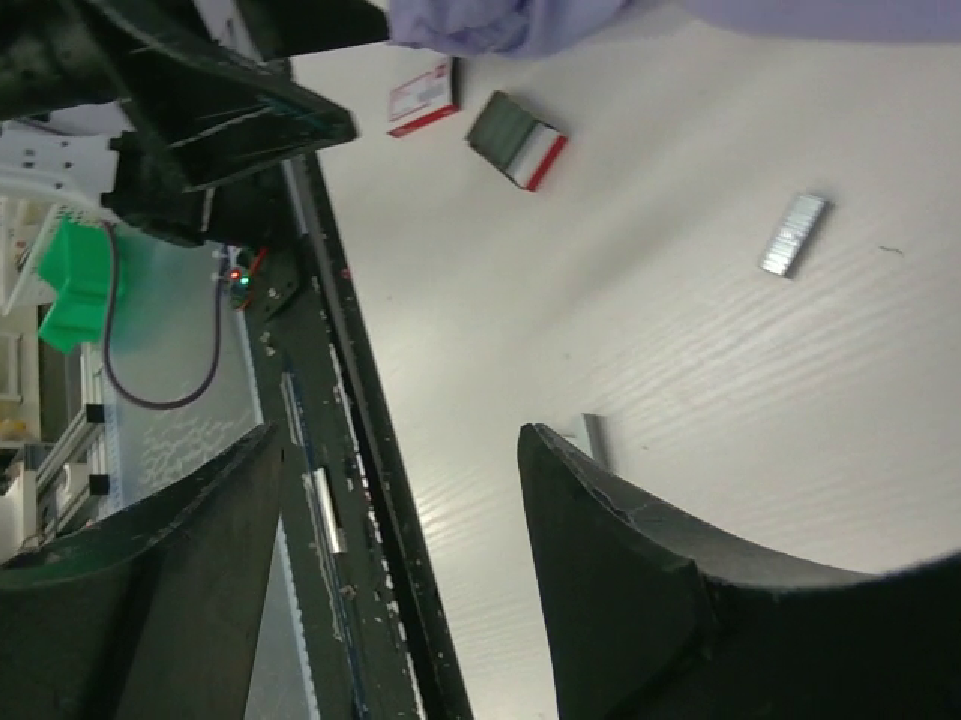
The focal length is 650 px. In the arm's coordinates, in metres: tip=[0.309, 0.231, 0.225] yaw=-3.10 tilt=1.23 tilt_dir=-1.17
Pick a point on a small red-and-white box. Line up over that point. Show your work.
Small red-and-white box: at (517, 138)
Spot straight below the gripper: (737, 461)
Gap right in the image ≈ -0.108 m
Gap up in the image ≈ 0.204 m
Image right, in the arm's axes = (cos(yaw), sin(yaw)) = (cos(-3.10), sin(-3.10)) = (-0.999, -0.042)
Image up, in the arm's axes = (-sin(yaw), cos(yaw)) = (0.042, -0.999)
Move = gap right * image right + gap up * image up = -0.108 * (-0.999, -0.042) + 0.204 * (0.042, -0.999) = (0.116, -0.199) m
Goal = tip + move = (0.309, 0.231) + (0.116, -0.199) = (0.425, 0.032) m
Length of the move = sqrt(0.116^2 + (-0.199)^2) = 0.230 m
Lined up to begin with (within 0.02 m)? 0.230 >= 0.02, so no
